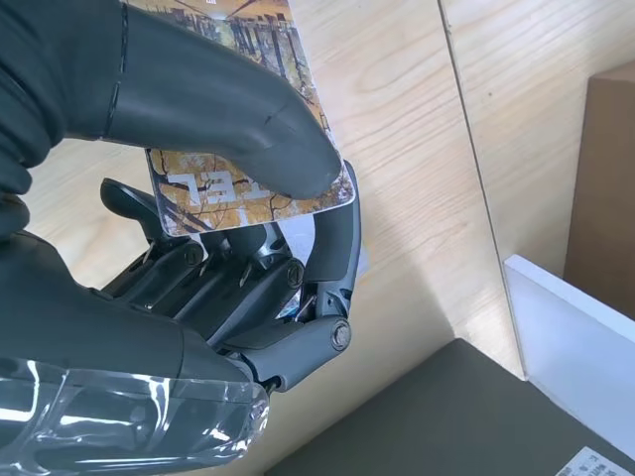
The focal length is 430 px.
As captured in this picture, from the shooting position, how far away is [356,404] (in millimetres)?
309

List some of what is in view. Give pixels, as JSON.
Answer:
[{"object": "card", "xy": [240, 193]}]

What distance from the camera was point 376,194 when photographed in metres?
0.228

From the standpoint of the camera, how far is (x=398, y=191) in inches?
9.15

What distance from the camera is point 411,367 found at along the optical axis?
12.30 inches

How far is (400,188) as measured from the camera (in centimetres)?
23.2

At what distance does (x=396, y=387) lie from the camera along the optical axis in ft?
1.007
